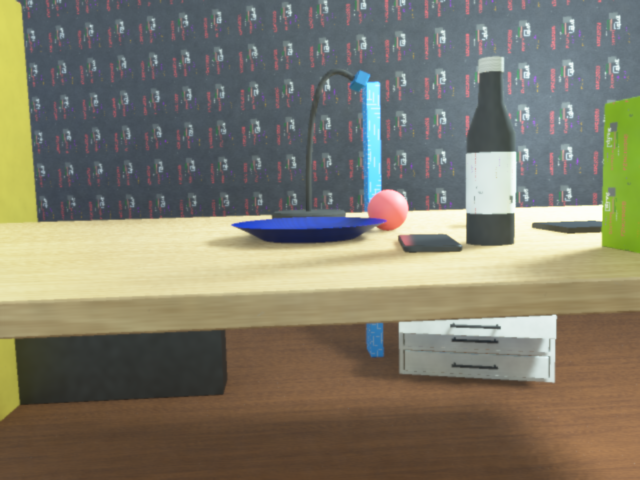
* **camera range to the spot at <590, 153>:** 3771 mm.
* **the spot at <470, 231> camera range:** 741 mm.
* **depth of the ball at <388, 209>:** 930 mm.
* **the spot at <33, 40> distance from lens:** 4674 mm.
